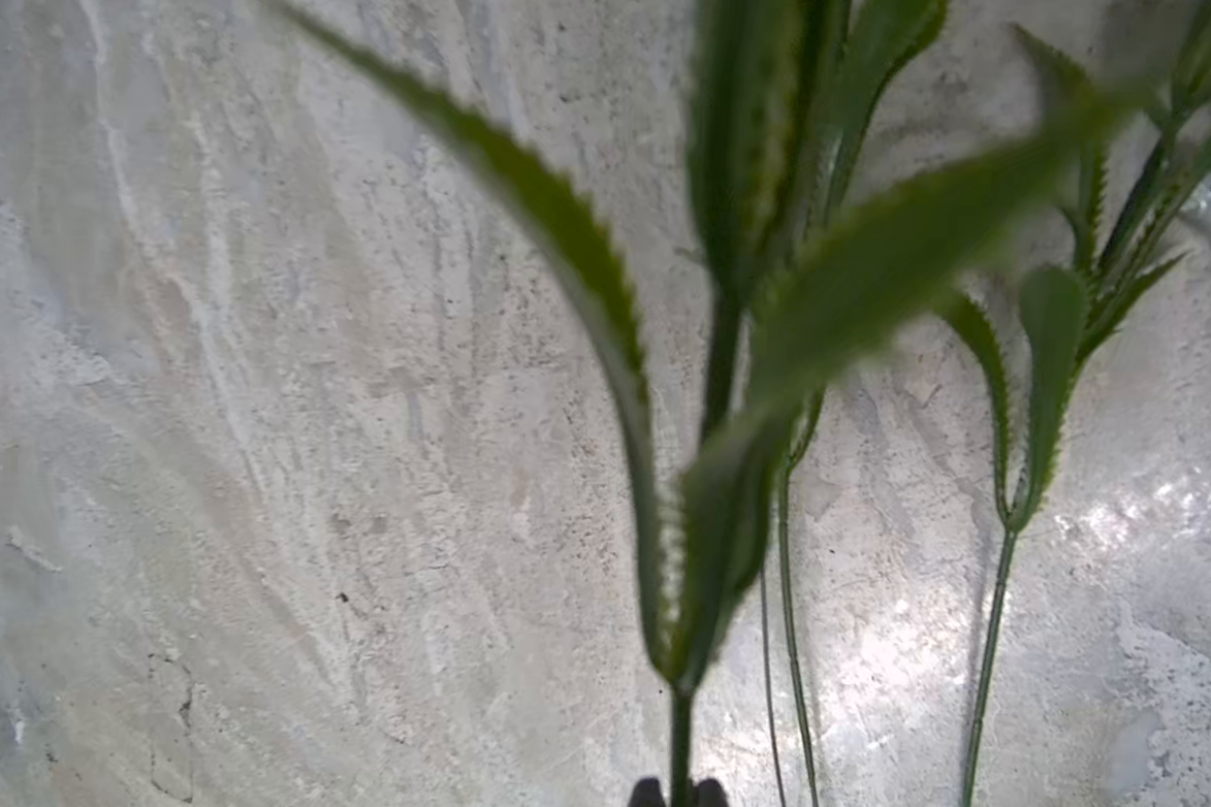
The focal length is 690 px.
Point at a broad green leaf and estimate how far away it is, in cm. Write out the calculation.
Location: (1053, 289)
Opposite edges: (1045, 491), (1055, 267)
Size in the image = sqrt((1055 - 1045)**2 + (491 - 267)**2) = 224 px
Physical size ~ 4.3 cm
Depth = focal length * physical size / size in the image = 690 * 4.3 / 224 = 13.2 cm
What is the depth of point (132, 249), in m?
0.205
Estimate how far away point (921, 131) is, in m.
0.140
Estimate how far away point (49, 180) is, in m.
0.208
